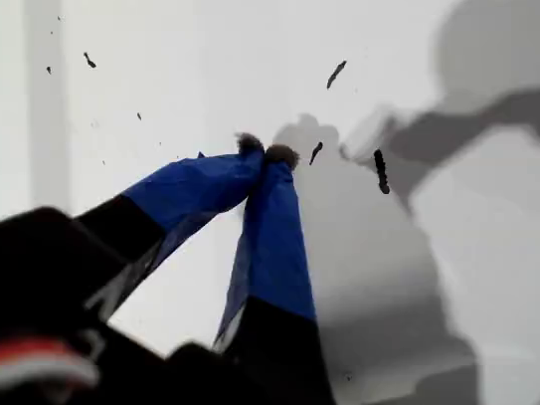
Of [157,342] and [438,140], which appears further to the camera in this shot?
[157,342]

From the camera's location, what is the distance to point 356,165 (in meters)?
0.179

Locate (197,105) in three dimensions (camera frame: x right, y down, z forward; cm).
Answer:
(-3.1, -4.1, 20.6)

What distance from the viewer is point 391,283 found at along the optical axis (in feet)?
0.593

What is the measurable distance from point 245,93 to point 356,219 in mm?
67

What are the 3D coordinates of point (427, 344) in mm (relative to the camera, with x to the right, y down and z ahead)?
(56, 51, 178)

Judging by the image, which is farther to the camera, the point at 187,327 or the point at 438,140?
the point at 187,327

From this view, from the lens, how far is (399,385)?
185 mm

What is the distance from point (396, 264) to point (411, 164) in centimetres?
3.6

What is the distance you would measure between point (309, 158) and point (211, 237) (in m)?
0.059

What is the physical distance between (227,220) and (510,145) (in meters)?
0.111

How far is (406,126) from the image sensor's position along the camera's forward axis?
16.9 centimetres

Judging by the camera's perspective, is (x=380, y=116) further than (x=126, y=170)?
No

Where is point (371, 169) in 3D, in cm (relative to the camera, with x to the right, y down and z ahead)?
(3.7, -1.2, 17.7)

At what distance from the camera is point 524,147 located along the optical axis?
0.507ft

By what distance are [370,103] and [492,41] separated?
0.042m

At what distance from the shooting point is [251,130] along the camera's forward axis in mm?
197

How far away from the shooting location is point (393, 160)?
0.173 meters

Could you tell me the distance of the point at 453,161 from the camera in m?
0.164

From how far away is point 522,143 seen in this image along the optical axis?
6.09 inches

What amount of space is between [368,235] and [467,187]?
0.038m
